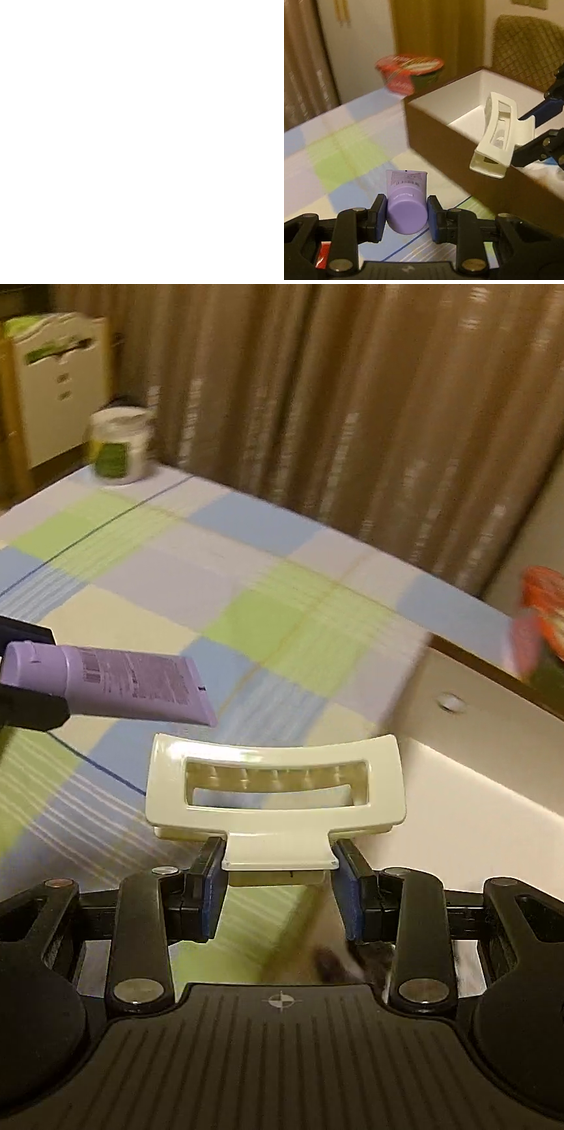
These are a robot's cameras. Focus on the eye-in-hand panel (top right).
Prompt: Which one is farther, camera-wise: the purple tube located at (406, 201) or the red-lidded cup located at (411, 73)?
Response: The red-lidded cup is further away.

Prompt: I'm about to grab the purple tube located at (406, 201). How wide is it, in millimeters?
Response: Around 25 millimeters across.

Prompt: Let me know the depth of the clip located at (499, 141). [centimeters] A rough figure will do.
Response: Somewhere near 19 centimeters.

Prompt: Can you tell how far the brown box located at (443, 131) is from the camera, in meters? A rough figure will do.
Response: 0.35 meters, roughly.

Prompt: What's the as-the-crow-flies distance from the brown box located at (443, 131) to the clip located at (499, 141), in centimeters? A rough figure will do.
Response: Around 16 centimeters.

